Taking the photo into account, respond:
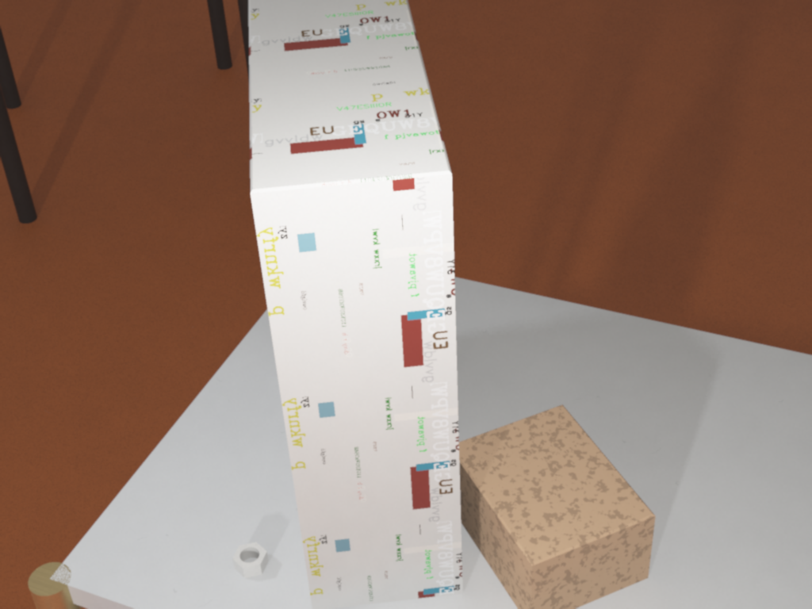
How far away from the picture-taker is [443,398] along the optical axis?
0.438 meters

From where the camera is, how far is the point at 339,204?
15.05 inches

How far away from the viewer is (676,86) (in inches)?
82.83

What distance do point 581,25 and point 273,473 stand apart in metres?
1.879

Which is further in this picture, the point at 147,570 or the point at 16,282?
the point at 16,282

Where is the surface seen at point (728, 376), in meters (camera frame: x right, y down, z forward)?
(0.160, 0.036, 0.605)

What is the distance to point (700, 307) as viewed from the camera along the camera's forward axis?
162.9 cm

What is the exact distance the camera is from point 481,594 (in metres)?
0.507

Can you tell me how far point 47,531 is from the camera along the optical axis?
1371 mm

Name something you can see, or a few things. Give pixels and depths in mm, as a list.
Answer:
- box [553,513]: 488 mm

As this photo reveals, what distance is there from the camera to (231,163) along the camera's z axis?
1971 mm

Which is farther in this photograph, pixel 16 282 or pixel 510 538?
pixel 16 282

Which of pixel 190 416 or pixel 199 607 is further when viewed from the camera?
pixel 190 416

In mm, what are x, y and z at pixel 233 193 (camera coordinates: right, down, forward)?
(-269, -174, 1902)

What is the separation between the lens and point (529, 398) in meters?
0.599

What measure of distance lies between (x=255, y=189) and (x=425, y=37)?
197.4 cm

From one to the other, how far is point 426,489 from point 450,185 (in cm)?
13.7

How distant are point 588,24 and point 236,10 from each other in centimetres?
69.4
